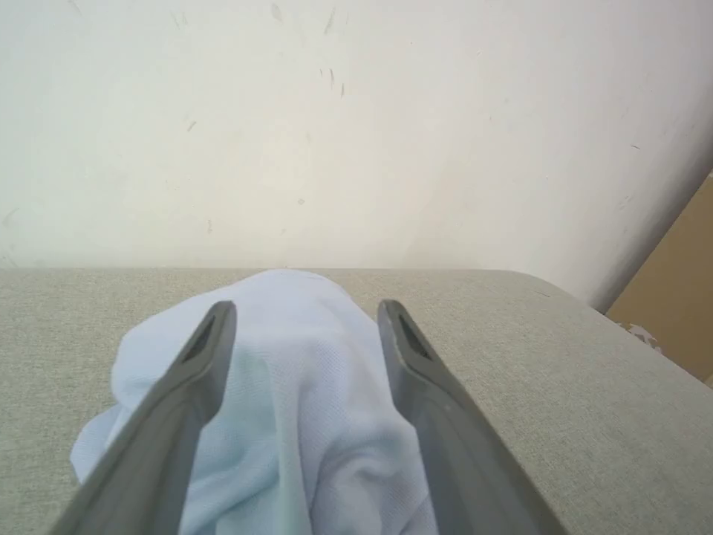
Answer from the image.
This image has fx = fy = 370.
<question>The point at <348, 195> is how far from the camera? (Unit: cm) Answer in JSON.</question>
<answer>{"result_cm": 56.2}</answer>
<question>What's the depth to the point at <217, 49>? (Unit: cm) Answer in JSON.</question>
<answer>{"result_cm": 38.7}</answer>
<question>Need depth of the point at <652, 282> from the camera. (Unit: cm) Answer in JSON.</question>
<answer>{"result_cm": 89.9}</answer>
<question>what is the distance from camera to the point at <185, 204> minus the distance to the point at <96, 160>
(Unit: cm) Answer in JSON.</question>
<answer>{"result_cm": 7.1}</answer>
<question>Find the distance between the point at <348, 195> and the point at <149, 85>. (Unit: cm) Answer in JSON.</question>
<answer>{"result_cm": 29.7}</answer>
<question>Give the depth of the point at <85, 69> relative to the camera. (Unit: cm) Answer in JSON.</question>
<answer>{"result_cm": 34.6}</answer>
